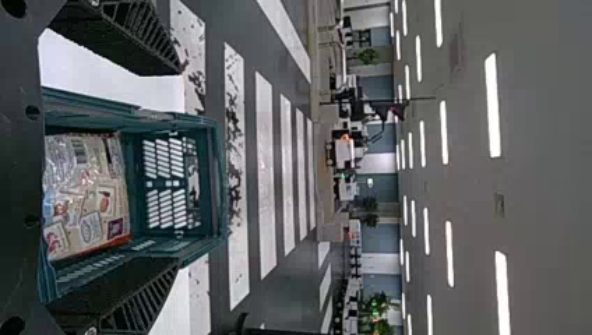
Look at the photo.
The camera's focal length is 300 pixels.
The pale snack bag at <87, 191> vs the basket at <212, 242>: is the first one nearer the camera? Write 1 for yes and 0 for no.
1
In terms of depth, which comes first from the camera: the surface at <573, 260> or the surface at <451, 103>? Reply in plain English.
Of the surface at <573, 260> and the surface at <451, 103>, the shallower in depth is the surface at <573, 260>.
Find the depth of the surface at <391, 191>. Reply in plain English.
The camera depth at the surface at <391, 191> is 14.11m.
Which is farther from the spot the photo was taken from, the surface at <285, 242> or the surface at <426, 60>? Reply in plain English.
In this photo, of the surface at <285, 242> and the surface at <426, 60>, the more distant one is the surface at <426, 60>.
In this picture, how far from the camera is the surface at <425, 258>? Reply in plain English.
The distance from the camera to the surface at <425, 258> is 8.39m.
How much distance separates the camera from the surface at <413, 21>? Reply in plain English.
The camera sees the surface at <413, 21> at a depth of 8.80m.
